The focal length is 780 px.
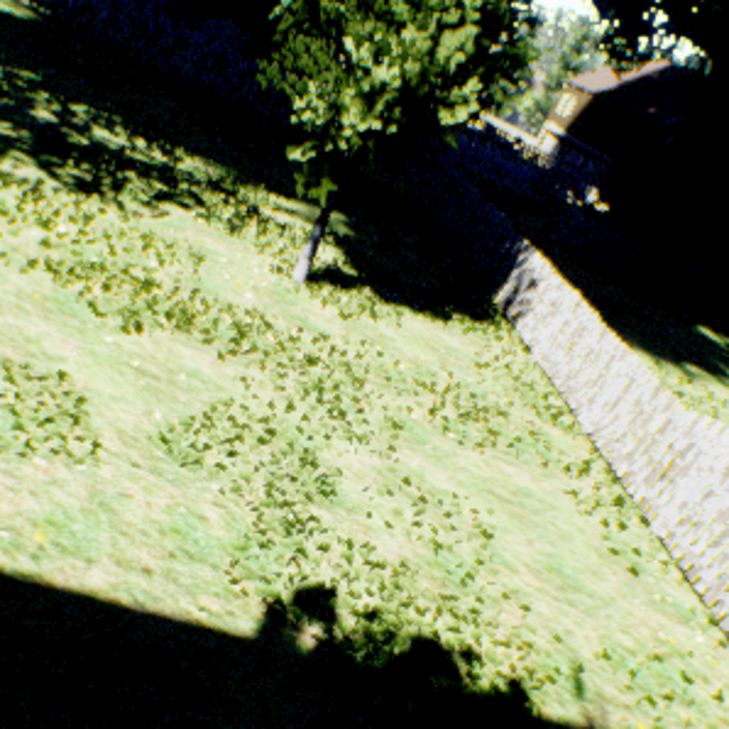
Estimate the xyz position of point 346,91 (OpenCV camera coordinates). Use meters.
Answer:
(-0.28, -3.33, 10.58)

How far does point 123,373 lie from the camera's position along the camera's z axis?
23.9 feet

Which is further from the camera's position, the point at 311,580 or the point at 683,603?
the point at 683,603

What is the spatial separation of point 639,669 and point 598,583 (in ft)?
4.15

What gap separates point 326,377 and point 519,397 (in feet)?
12.3

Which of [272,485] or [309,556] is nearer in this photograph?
[309,556]

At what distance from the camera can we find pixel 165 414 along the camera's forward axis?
697cm

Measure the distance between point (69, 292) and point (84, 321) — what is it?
24.6 inches

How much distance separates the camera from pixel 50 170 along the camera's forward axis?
12.3m

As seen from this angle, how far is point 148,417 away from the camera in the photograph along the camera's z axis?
680 centimetres

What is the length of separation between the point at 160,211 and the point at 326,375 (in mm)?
5217

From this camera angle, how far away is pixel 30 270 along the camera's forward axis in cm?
835

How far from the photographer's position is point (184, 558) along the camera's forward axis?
5.34 m

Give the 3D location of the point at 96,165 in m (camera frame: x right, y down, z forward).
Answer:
(-4.52, -3.23, 13.54)

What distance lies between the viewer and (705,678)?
7.02 meters

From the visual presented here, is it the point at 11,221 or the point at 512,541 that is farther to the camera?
the point at 11,221

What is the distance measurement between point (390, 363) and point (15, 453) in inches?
237

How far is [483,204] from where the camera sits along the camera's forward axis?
19.3 meters

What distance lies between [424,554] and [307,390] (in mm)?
2563

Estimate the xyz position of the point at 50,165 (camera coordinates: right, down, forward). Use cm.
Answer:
(-489, -299, 1245)

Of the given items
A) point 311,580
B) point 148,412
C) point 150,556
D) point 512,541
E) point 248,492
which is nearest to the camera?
point 150,556

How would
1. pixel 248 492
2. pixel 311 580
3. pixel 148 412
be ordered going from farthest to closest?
1. pixel 148 412
2. pixel 248 492
3. pixel 311 580

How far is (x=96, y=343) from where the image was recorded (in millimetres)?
7572
